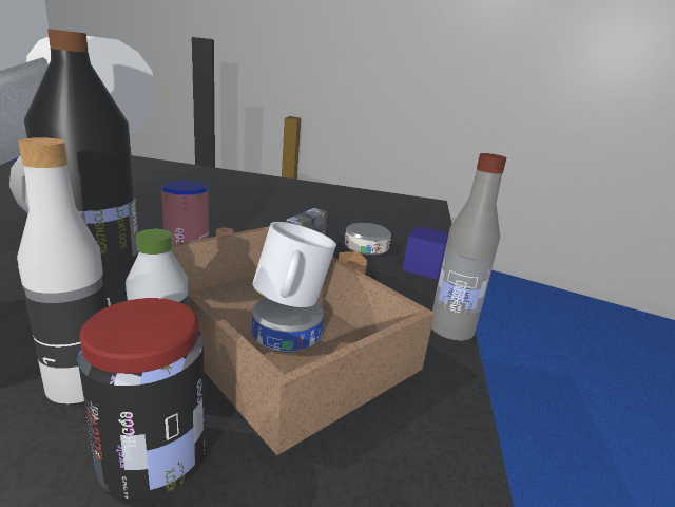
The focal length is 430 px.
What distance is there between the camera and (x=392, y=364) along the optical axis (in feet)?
1.47

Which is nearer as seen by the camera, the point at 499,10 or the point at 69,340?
the point at 69,340

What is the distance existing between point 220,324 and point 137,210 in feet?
1.89

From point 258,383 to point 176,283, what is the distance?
0.12 m

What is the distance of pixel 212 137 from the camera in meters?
2.63

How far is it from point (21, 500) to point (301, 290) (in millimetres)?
294

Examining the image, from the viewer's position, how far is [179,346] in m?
0.29

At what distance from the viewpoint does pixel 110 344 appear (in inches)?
10.96

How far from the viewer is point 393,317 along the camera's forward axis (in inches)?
19.77

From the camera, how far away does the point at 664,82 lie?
88.22 inches

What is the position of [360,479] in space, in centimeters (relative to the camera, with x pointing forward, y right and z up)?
(35.6, 1.9, -18.4)

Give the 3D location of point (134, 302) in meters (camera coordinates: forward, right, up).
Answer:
(0.327, -0.153, -0.037)

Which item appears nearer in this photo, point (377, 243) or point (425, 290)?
point (425, 290)

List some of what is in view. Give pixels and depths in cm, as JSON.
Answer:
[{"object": "cube", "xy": [425, 251], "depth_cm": 71.4}, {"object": "can", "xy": [286, 325], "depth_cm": 48.3}, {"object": "jar", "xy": [143, 395], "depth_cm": 28.1}, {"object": "bottle", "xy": [469, 255], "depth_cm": 51.4}]

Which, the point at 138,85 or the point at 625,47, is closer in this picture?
the point at 138,85

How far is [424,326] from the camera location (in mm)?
464

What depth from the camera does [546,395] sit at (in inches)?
70.96

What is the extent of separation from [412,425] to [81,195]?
38.3 centimetres
